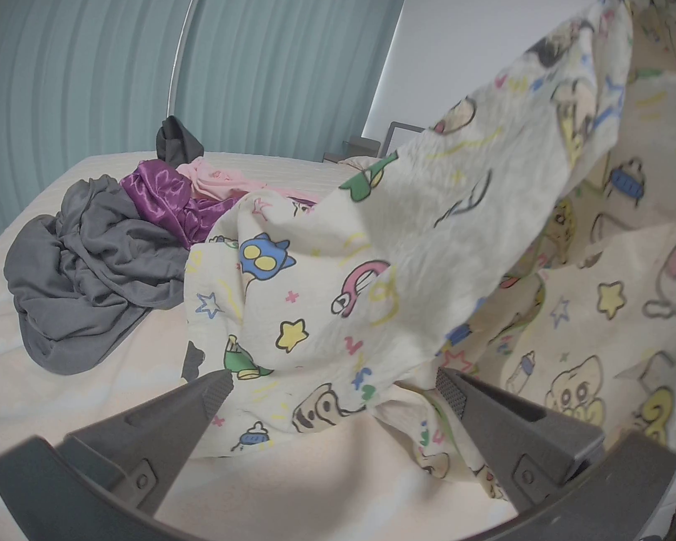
1. Say the depth of the surface at (284, 254).
A. 0.147 m
B. 0.268 m
A. 0.147 m
2. What distance is the surface at (290, 462) from the camera at?
A. 0.222 m
B. 0.482 m
C. 0.103 m
C. 0.103 m
3. Guess how far the surface at (228, 410) is from the lens.
A. 0.118 m
B. 0.211 m
A. 0.118 m
4. distance from the surface at (284, 254) to the surface at (290, 462)?
A. 0.279 m
B. 0.135 m
C. 0.065 m
D. 0.032 m
B. 0.135 m
5. how far away is the surface at (356, 83) from the surface at (366, 459)
A. 4.465 m
B. 1.053 m
C. 0.512 m
D. 2.168 m
D. 2.168 m
6. camera-to-surface at (245, 189) minus camera-to-surface at (384, 440)?
A. 0.105 m
B. 0.167 m
C. 0.263 m
D. 0.416 m
B. 0.167 m
